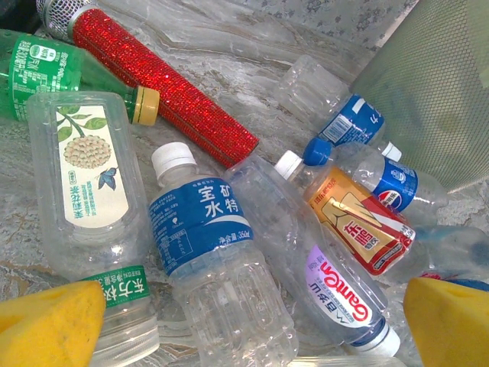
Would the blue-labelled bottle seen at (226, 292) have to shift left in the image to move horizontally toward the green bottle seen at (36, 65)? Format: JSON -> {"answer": "yes"}
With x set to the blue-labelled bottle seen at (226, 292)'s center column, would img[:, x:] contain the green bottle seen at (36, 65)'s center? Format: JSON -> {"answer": "no"}
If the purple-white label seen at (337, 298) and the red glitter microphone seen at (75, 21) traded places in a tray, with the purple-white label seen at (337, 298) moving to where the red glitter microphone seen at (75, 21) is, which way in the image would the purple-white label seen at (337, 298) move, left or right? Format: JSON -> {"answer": "left"}
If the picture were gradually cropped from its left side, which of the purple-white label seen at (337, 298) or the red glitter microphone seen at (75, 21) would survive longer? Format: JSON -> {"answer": "the purple-white label"}
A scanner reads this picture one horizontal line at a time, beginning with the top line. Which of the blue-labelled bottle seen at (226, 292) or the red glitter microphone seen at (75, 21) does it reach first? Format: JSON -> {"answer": "the red glitter microphone"}
